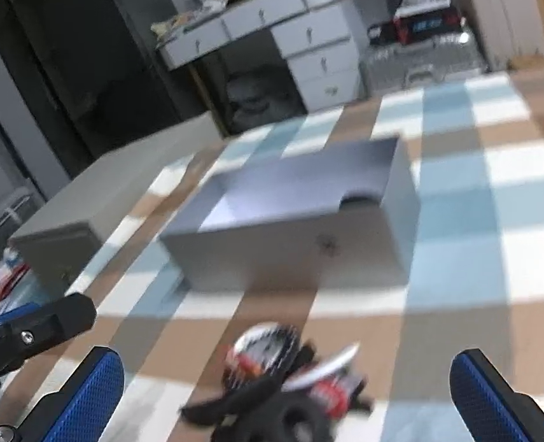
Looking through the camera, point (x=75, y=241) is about 23 inches away.
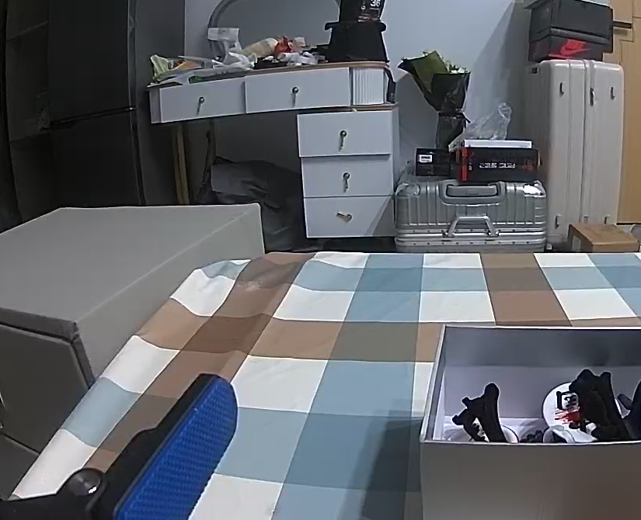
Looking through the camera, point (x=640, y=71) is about 67 inches away.
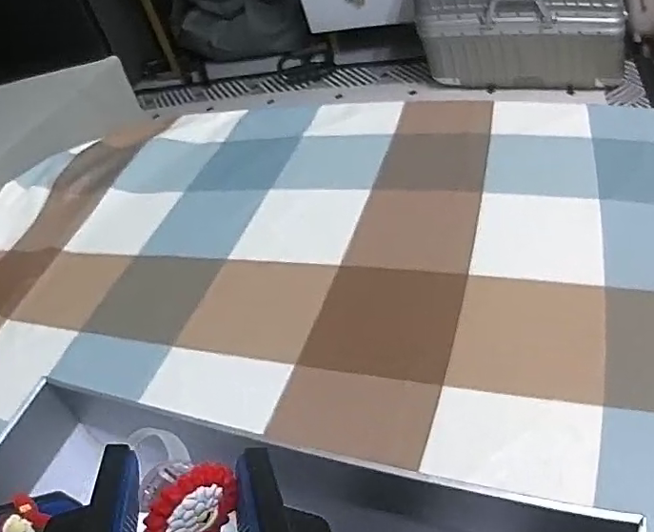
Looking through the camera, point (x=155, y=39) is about 75 inches away.
